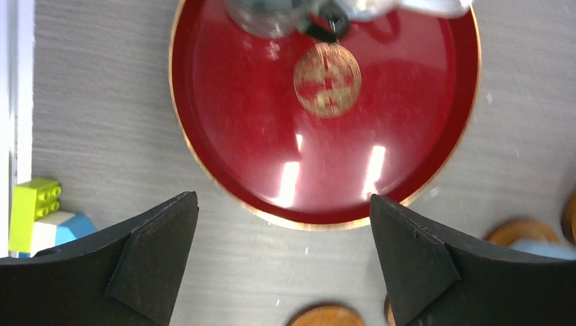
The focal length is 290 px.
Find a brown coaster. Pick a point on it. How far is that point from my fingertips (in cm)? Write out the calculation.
Where the fingertips would meet: at (282, 200), depth ≈ 14.9 cm
Brown coaster: at (519, 229), depth ≈ 35.0 cm
Ahead = object depth - fingertip depth = 35.0 - 14.9 = 20.1 cm
Right of the fingertips ≈ 28.2 cm
Down from the fingertips ≈ 6.0 cm
Total distance = √(ahead² + right² + down²) = √(20.1² + 28.2² + 6.0²) = 35.1 cm
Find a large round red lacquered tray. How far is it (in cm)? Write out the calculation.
Location: (303, 163)
Edge pixels: (176, 110), (467, 124)
Size in the image = √((467 - 176)² + (124 - 110)²) = 291 px
Actual size ≈ 29.2 cm
Distance from the camera = focal length × actual size / size in the image = 290 × 29.2 / 291 = 29.1 cm
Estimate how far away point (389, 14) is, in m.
0.296
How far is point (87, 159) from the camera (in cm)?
29.4
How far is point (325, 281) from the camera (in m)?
0.348
